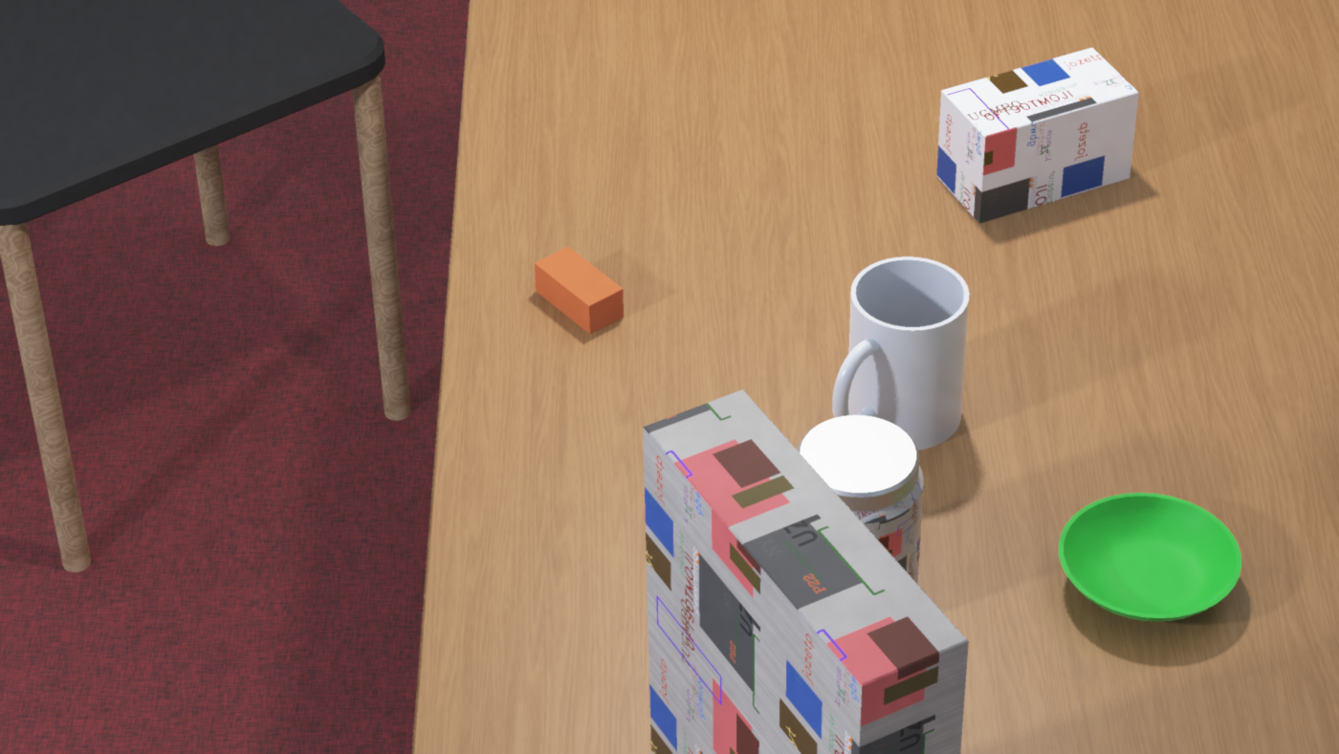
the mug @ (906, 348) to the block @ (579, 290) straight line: 26 cm.
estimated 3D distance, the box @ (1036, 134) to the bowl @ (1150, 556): 37 cm.
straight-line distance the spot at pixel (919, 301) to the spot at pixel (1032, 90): 24 cm.
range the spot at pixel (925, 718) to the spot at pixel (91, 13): 177 cm.
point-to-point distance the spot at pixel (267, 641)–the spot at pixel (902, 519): 128 cm.
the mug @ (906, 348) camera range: 184 cm.
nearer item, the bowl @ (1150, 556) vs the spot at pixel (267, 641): The bowl @ (1150, 556).
